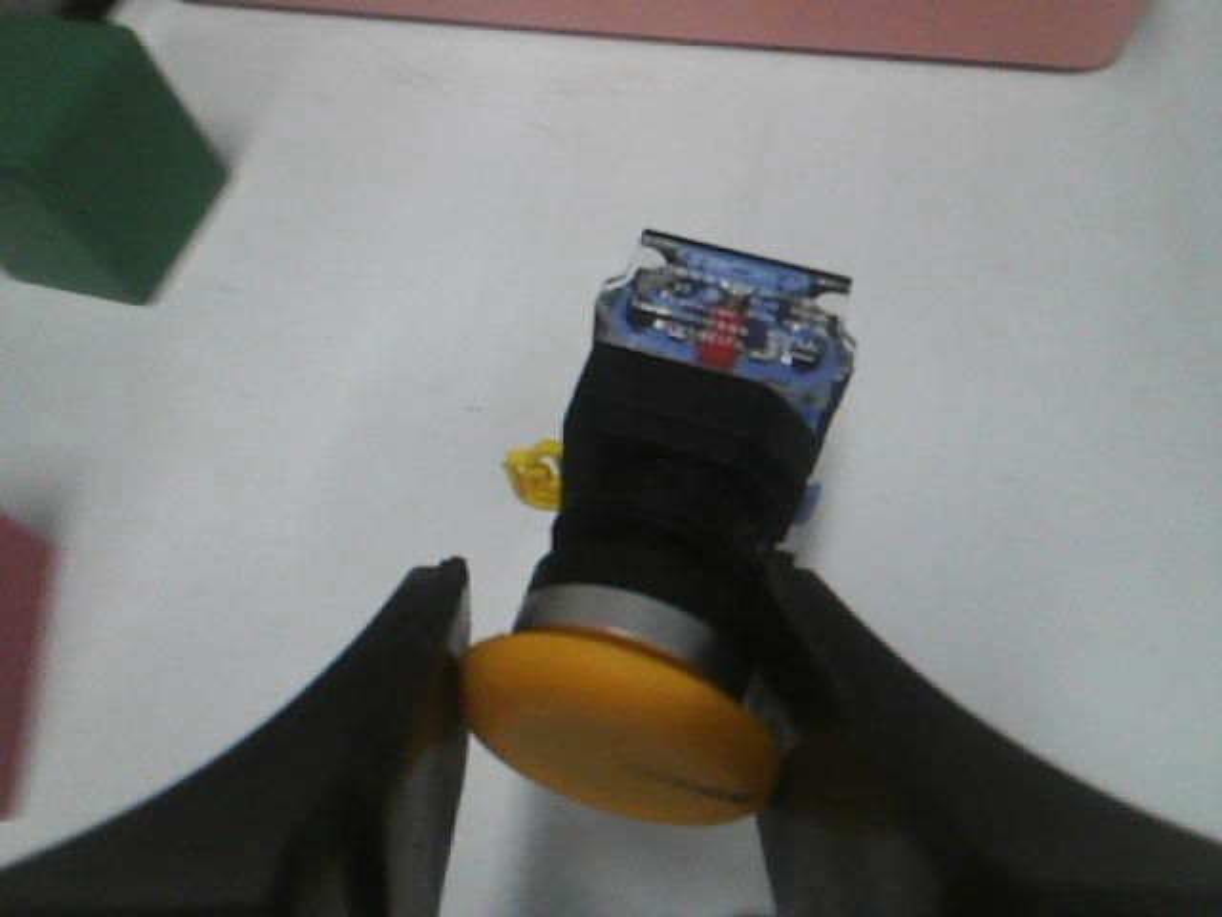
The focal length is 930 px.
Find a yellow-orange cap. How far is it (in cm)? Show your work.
Pixel: (604, 721)
Edge pixels: (463, 674), (774, 778)
Size in the image = √((774 − 463)² + (778 − 674)²) = 328 px
Real size ≈ 3.5 cm
Depth = focal length × real size ÷ size in the image = 930 × 3.5 ÷ 328 = 9.9 cm
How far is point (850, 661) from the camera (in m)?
0.09
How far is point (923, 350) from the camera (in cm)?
21.6
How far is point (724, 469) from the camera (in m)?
0.12
